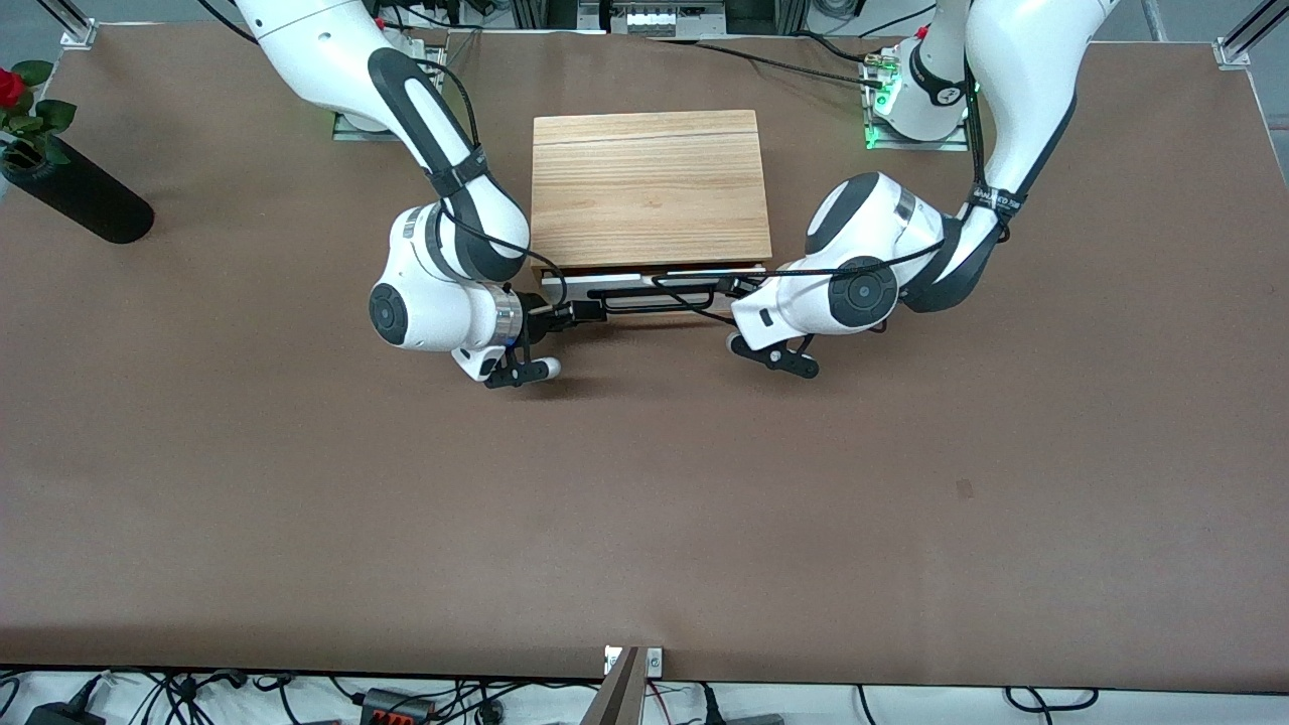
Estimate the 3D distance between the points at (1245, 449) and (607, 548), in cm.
104.1
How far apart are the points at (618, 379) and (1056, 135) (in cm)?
69.4
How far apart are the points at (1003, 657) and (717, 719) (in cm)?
43.2
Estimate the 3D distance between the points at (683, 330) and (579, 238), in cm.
27.6
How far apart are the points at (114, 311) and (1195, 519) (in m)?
1.830
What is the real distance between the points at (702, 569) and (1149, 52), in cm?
137.0
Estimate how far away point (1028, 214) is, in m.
1.207
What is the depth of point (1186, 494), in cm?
104.2
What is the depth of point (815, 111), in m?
1.286
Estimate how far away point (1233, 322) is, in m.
1.142
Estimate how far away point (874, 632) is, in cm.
97.9
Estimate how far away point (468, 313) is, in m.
0.787
